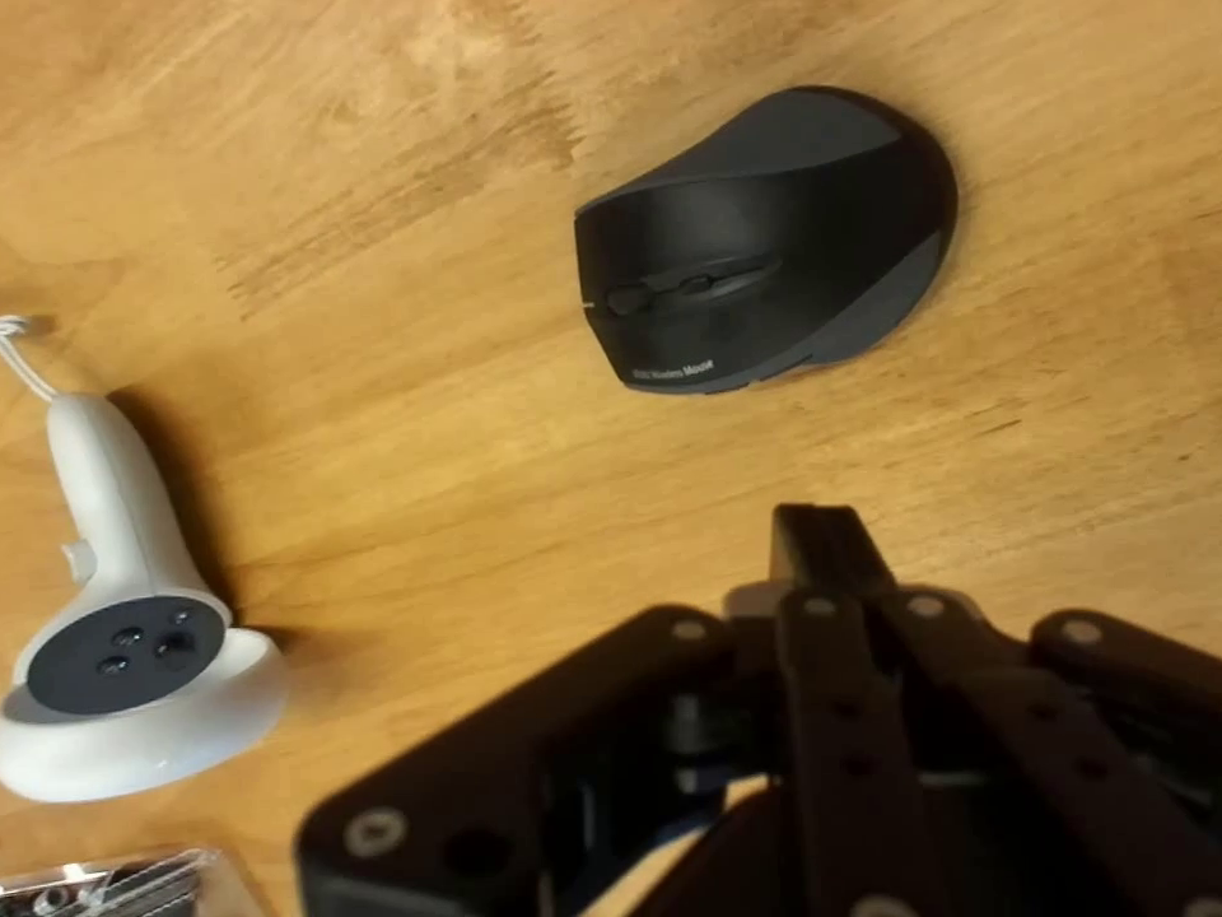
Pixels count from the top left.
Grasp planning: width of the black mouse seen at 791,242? 2.7 in.
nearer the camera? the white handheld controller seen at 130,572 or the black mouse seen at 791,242 The black mouse.
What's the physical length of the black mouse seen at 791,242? 4.0 in.
